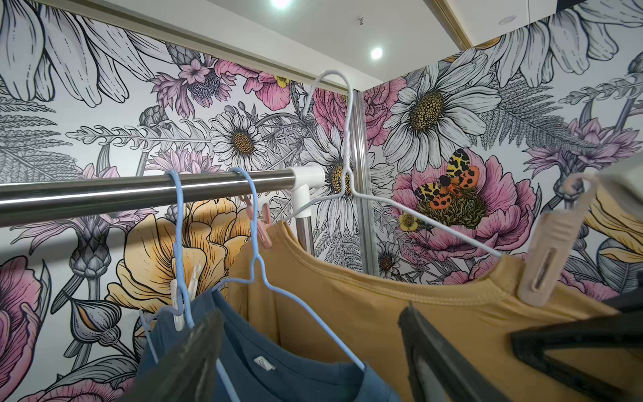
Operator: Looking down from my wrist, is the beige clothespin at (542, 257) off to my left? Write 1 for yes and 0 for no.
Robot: 0
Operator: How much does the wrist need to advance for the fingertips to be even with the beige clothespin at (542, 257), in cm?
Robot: 4.2
